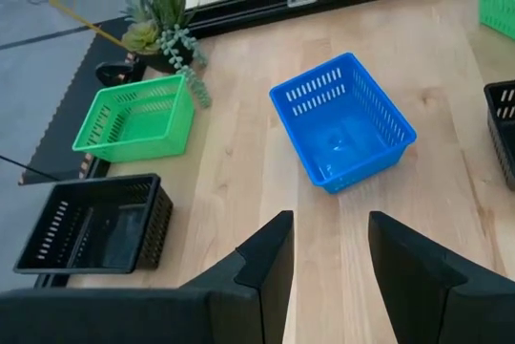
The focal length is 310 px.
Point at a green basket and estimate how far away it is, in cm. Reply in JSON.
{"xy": [138, 122], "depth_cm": 48.6}
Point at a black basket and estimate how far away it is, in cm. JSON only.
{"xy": [100, 230], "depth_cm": 40.2}
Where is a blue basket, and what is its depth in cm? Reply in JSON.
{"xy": [352, 134], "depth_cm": 38.6}
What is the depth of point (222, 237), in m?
0.363
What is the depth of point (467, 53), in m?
0.407
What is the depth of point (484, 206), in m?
0.308
